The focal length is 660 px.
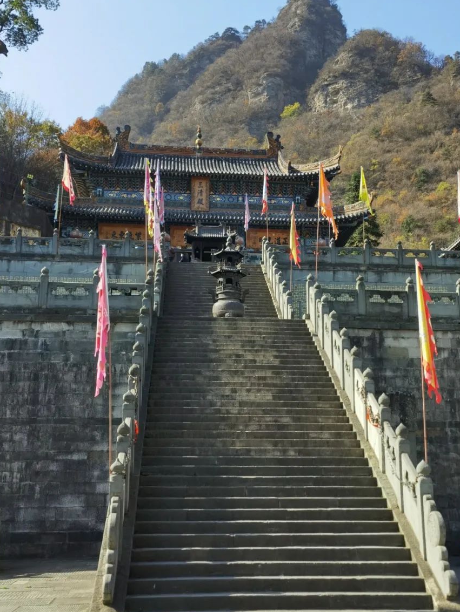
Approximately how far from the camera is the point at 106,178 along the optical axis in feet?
136

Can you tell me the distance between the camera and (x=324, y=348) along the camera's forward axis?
16521mm

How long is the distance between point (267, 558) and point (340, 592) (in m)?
1.28

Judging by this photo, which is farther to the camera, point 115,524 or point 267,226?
point 267,226

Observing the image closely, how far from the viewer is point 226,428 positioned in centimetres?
1355

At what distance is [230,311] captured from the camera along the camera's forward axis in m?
19.8

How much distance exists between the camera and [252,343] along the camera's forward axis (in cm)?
1705

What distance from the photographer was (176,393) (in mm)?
14700

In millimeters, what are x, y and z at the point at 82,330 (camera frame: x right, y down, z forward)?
(-3740, 610, 17096)

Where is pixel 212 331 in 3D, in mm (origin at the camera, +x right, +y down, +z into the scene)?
(-458, 683, 17759)

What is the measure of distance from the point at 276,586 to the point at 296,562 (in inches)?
24.8

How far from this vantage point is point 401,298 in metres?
18.5

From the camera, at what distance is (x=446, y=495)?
15629mm

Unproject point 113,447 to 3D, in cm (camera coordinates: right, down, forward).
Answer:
(-265, 322, 1532)

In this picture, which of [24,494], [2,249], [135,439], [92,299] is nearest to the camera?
[135,439]

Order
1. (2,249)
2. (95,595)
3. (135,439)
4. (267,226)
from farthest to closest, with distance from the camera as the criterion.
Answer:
(267,226) > (2,249) > (135,439) > (95,595)

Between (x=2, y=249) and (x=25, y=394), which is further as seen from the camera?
(x=2, y=249)

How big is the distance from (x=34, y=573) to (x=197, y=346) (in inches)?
262

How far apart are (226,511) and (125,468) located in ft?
6.10

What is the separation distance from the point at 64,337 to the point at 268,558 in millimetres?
8935

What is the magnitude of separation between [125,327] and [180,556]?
333 inches

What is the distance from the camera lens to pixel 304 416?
45.6 ft

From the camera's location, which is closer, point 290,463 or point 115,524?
point 115,524
